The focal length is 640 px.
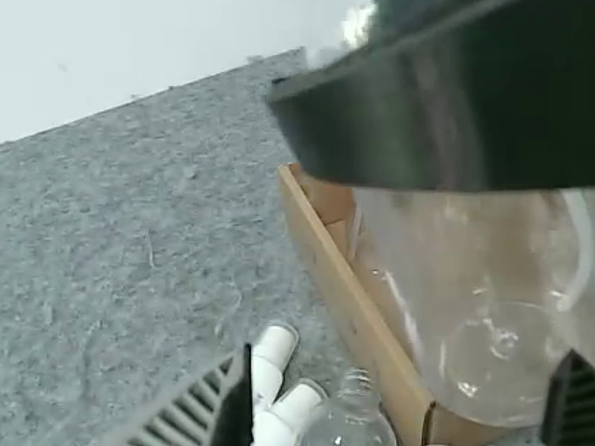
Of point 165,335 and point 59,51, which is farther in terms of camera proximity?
point 59,51

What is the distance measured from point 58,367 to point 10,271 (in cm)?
7.7

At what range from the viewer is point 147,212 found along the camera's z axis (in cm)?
36.0

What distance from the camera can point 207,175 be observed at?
0.376 meters

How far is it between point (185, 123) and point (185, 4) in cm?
9.1

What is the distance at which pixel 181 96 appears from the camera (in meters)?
0.443

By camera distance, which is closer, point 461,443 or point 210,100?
point 461,443

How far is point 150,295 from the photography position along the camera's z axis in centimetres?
31.2

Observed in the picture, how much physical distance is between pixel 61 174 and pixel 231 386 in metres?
0.319

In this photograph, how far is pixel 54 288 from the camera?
12.79 inches

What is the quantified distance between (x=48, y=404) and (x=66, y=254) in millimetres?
91

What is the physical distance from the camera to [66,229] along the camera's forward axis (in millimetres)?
359

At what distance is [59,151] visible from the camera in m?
0.414

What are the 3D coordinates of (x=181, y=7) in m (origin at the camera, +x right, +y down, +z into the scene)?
(-0.079, -0.147, 0.450)

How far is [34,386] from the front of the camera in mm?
284

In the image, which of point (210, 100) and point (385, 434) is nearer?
point (385, 434)

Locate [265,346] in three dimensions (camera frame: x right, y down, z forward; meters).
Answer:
(-0.013, 0.052, 0.265)
